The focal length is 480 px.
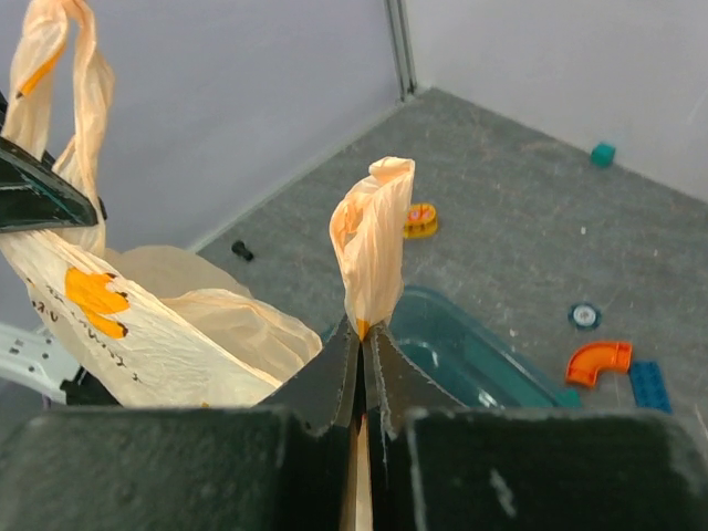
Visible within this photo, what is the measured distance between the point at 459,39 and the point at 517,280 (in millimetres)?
480

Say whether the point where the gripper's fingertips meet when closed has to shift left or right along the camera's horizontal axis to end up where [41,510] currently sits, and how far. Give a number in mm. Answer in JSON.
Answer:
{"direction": "left", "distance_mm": 23}

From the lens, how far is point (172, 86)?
758mm

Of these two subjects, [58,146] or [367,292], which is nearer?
[367,292]

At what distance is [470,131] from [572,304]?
0.41 m

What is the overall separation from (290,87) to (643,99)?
1.908 ft

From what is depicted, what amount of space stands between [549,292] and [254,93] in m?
0.60

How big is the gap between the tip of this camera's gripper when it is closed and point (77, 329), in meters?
0.19

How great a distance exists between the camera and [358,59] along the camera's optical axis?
95.1cm

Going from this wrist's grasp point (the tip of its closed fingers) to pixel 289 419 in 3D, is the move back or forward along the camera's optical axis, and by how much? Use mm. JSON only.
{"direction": "back", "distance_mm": 111}

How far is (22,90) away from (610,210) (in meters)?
0.71

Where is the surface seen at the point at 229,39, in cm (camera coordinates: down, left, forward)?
(-36.5, 20.0, 77.4)

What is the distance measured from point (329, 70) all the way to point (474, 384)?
655 millimetres

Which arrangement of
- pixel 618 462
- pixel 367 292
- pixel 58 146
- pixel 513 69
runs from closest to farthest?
pixel 618 462
pixel 367 292
pixel 58 146
pixel 513 69

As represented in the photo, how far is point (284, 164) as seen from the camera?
97.7 centimetres

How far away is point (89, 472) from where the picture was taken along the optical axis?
32 mm

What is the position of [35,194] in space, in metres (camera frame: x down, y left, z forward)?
(-0.039, 0.173, 0.263)

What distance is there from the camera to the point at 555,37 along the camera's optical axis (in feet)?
2.32

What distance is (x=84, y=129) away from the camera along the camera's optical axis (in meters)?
0.25

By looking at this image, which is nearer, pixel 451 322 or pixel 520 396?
pixel 520 396

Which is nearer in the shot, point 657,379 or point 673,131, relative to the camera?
point 657,379

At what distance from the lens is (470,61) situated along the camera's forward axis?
87.5 cm

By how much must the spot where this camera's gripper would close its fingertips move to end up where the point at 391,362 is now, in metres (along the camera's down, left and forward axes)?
(0.003, -0.005, -0.049)

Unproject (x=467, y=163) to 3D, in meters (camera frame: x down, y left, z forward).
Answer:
(-0.179, -0.199, 0.832)

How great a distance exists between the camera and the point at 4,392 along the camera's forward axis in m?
0.76

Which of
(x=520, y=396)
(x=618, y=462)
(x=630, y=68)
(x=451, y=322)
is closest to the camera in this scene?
(x=618, y=462)

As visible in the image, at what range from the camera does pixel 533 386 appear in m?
0.49
